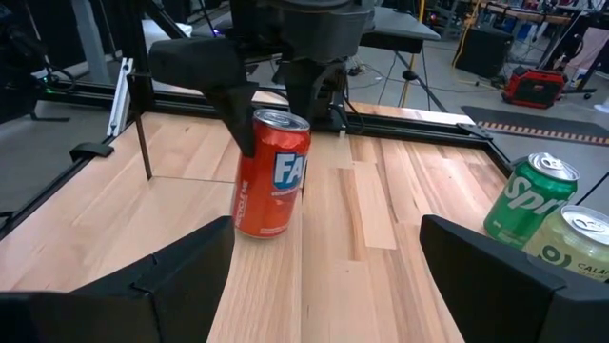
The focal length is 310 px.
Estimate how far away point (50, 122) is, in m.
2.12
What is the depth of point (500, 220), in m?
0.41
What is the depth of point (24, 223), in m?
0.37
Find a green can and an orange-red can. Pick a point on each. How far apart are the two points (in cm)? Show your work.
Green can: at (540, 189), depth ≈ 36.1 cm
Orange-red can: at (269, 172), depth ≈ 28.3 cm
Difference in the image plane ≈ 31.1 cm
Depth difference = 36.1 − 28.3 = 7.8 cm
Straight-line distance = √(difference in the image plane² + depth difference²) = √(31.1² + 7.8²) = 32.1 cm
